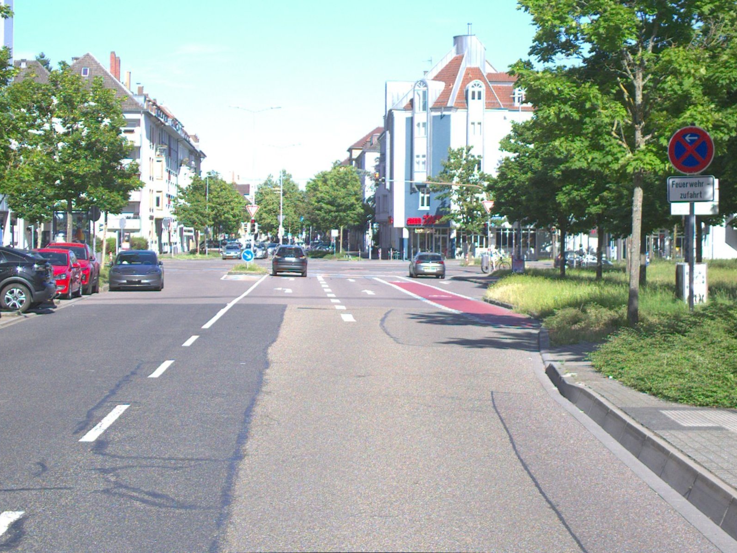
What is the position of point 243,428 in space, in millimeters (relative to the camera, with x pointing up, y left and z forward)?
(-1236, 1019, 12909)

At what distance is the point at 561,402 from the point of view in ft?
53.0

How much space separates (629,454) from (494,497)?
2.87 meters

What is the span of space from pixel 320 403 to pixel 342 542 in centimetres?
696

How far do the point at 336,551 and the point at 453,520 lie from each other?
108cm

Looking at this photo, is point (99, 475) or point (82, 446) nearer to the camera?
point (99, 475)

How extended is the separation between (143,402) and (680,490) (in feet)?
19.7

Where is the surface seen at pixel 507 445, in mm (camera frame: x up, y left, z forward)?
(-1305, -1082, 12304)

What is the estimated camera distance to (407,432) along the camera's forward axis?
13008 millimetres

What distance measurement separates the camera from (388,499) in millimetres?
9465

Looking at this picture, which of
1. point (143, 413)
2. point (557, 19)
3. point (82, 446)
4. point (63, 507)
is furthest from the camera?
point (557, 19)

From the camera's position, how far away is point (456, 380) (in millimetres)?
18345

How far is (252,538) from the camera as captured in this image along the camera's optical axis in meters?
8.12

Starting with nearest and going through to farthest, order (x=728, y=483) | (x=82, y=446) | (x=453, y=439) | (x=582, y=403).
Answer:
1. (x=728, y=483)
2. (x=82, y=446)
3. (x=453, y=439)
4. (x=582, y=403)

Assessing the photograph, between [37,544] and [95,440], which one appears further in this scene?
[95,440]

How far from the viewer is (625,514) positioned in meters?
9.32

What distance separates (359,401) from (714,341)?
3742 mm

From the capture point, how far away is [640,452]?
12.4 m

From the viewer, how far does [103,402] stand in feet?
48.8

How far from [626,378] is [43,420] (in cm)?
689

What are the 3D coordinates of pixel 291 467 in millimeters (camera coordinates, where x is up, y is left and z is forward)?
(-1292, 527, 10767)

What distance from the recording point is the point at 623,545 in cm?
833
